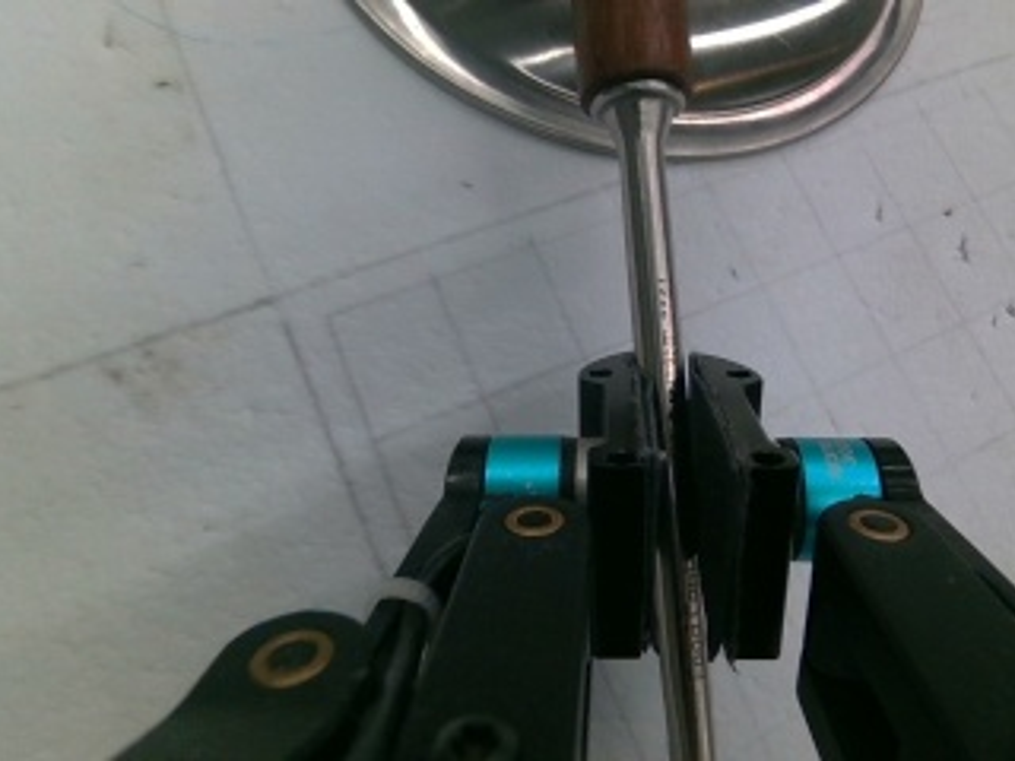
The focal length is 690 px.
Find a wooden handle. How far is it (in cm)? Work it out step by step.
Position in the image: (632, 36)
Opposite edges: (579, 53), (686, 46)
Span in pixels = √((686 − 579)² + (53 − 46)²) = 107 px
Actual span ≈ 1.5 cm
Depth = focal length × actual span ÷ span in pixels = 690 × 1.5 ÷ 107 = 9.7 cm
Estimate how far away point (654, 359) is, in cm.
9.0
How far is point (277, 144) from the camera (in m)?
0.129
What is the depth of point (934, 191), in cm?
15.3
